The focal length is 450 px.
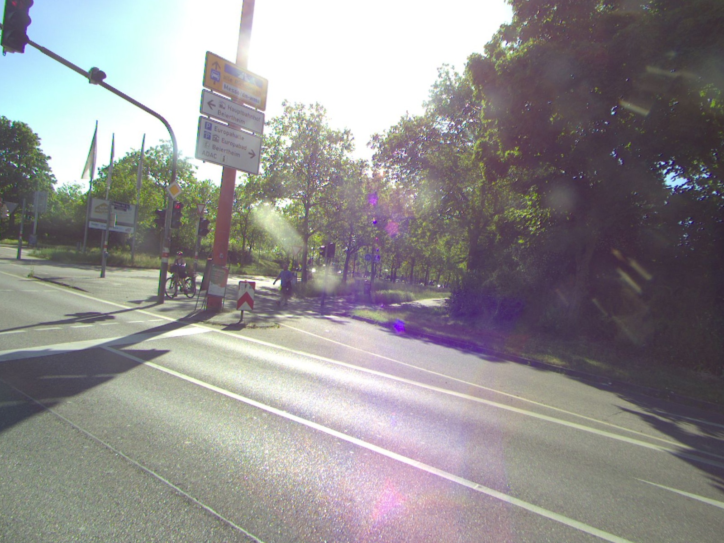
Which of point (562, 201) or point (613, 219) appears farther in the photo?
point (562, 201)

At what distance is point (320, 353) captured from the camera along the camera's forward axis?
9.00 m

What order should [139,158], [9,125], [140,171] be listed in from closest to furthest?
[140,171], [139,158], [9,125]

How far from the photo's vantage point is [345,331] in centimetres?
1330

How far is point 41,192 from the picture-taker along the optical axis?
56255 millimetres

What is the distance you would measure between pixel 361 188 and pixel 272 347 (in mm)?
28438

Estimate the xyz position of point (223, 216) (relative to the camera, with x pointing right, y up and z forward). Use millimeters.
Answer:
(-17298, 6617, 56911)

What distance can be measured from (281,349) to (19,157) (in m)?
64.7

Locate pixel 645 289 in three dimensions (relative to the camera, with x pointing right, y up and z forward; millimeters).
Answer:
(8971, -551, 13830)

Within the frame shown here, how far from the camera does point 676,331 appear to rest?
11.3m

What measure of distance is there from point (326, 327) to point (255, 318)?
2.10 metres

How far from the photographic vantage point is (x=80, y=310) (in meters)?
10.7

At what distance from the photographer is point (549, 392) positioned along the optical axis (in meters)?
8.00

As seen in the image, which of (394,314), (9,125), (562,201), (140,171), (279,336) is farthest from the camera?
(9,125)

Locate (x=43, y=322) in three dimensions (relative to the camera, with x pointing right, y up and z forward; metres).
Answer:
(-5.91, -0.92, 8.49)

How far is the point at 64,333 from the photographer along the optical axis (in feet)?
25.5

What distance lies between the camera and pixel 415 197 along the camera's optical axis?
2977cm

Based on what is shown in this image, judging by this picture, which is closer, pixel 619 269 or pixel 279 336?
pixel 279 336

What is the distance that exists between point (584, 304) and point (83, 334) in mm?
12856

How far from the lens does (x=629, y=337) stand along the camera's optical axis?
39.0ft

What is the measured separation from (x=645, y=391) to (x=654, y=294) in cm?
460

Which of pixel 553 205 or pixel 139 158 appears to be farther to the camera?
pixel 139 158

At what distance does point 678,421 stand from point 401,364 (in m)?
4.73
